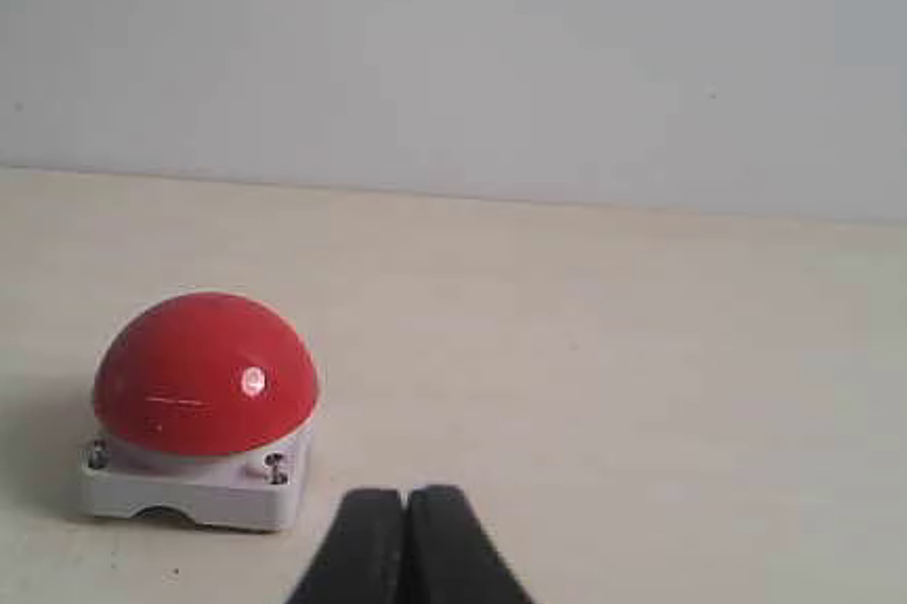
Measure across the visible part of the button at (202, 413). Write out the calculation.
True span ≈ 9.1 cm
Edge pixels: (188, 518), (220, 291)
Span in pixels = √((220 − 188)² + (518 − 291)²) = 229 px
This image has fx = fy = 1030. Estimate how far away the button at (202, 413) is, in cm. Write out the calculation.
Distance = focal length × true span ÷ span in pixels = 1030 × 9.1 ÷ 229 = 40.9 cm
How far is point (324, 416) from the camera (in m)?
0.48
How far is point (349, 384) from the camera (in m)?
0.51
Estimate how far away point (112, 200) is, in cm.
69.6
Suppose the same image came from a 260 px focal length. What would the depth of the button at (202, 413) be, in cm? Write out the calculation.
Distance = focal length × true span ÷ span in pixels = 260 × 9.1 ÷ 229 = 10.3 cm
